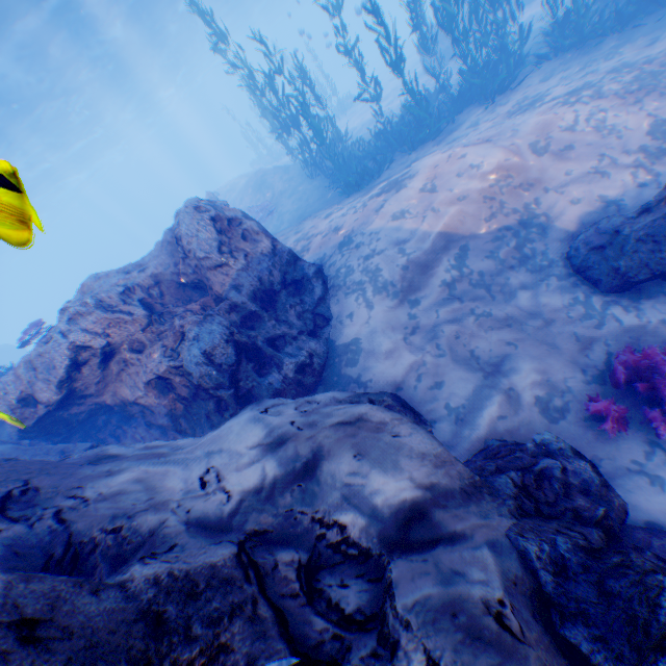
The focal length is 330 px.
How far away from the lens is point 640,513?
3.63 m

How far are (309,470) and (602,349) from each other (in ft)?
15.0

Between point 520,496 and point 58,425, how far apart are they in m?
7.68

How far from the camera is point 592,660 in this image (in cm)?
202

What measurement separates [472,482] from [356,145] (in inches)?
645

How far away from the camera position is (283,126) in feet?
47.1

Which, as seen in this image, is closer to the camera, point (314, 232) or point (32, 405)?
point (32, 405)

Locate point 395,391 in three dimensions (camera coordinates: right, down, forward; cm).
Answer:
(99, 92, 523)

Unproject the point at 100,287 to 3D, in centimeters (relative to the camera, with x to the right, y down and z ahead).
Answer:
(-494, -96, 707)

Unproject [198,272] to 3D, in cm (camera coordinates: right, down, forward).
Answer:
(-268, -121, 662)

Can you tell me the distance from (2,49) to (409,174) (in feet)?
69.4

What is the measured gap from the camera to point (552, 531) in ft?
8.66

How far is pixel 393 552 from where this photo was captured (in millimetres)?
2561

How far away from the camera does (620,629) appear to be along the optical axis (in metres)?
2.03

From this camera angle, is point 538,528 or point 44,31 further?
point 44,31

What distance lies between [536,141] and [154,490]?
8.92m

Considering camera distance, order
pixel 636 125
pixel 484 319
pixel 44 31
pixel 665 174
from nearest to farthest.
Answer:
pixel 484 319 → pixel 665 174 → pixel 636 125 → pixel 44 31

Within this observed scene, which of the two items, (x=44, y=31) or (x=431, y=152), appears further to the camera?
(x=44, y=31)

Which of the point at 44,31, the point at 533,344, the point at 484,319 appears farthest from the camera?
the point at 44,31

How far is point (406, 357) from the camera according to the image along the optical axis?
5.48m

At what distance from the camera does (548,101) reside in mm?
8242

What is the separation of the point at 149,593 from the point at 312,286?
18.2ft

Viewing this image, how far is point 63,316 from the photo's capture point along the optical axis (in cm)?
645
